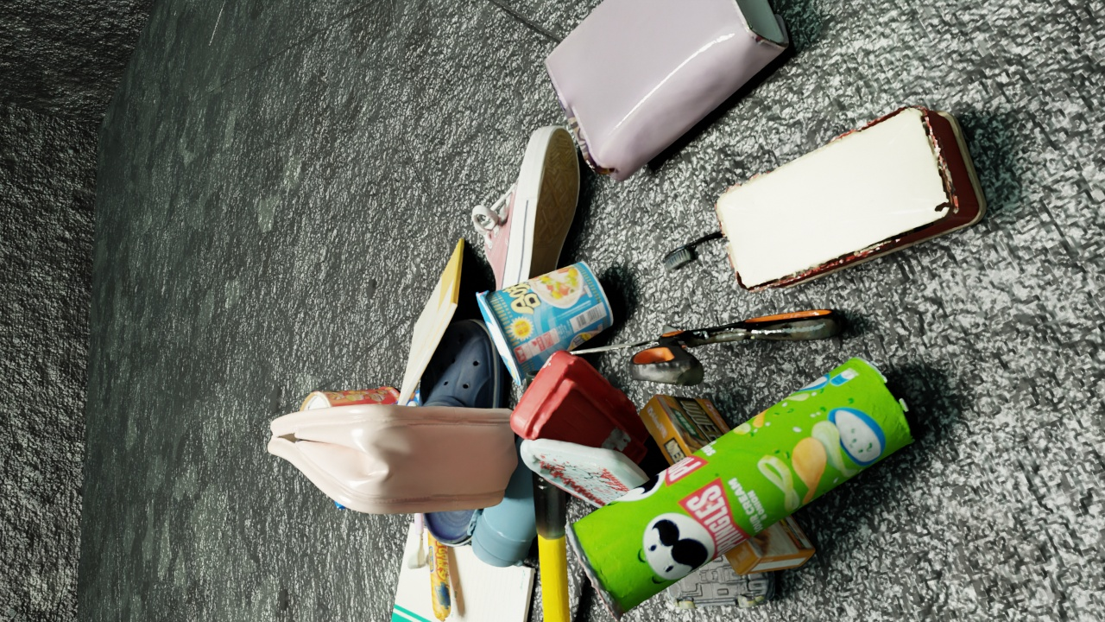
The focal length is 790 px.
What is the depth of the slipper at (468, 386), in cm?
87.7
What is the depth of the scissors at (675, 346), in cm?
61.6
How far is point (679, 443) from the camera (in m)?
0.606
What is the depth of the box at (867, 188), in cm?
57.2
